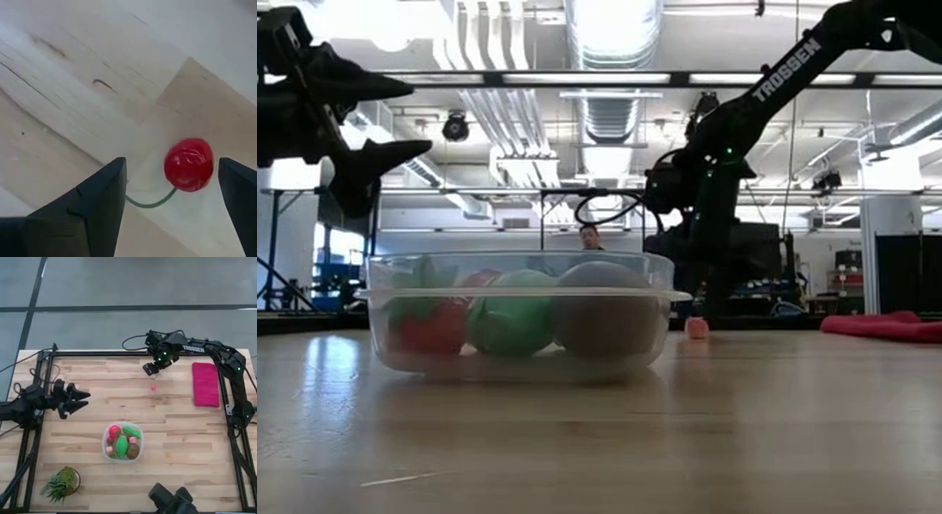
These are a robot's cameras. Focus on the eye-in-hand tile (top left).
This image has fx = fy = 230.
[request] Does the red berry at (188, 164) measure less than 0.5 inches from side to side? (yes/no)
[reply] no
